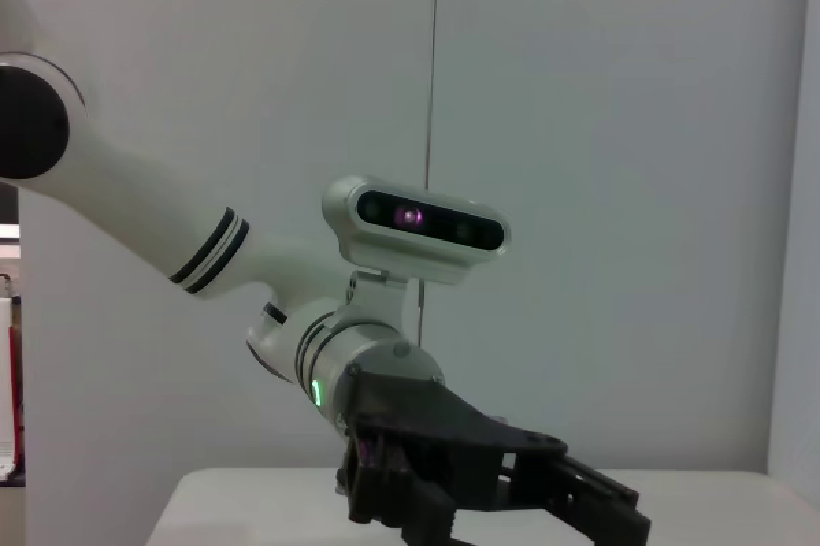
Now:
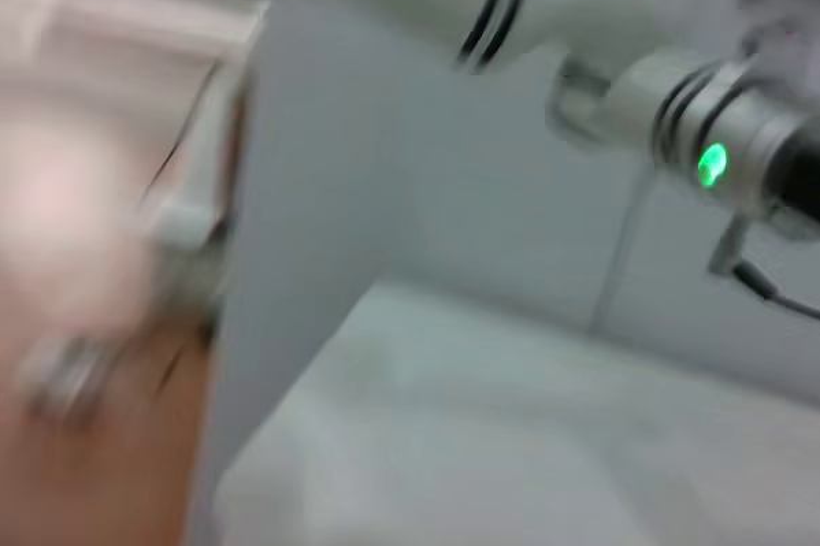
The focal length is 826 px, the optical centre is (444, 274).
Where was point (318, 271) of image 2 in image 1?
[147, 447]
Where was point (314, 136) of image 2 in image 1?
[114, 314]
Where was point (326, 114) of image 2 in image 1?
[122, 290]
